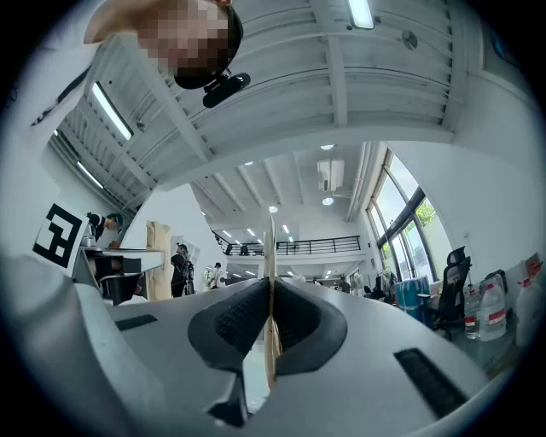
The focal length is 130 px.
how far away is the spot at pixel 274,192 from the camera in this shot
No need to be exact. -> The distance from the camera to the spot at pixel 274,192 is 6.9 m.
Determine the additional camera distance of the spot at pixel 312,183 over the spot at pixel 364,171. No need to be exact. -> The spot at pixel 312,183 sits deeper in the scene than the spot at pixel 364,171, by 2.0 m.
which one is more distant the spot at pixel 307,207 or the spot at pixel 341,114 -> For the spot at pixel 307,207 versus the spot at pixel 341,114, the deeper object is the spot at pixel 307,207.
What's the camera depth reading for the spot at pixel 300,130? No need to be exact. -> The depth of the spot at pixel 300,130 is 1.3 m.
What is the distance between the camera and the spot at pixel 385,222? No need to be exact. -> Seen from the camera, the spot at pixel 385,222 lies at a depth of 3.8 m.
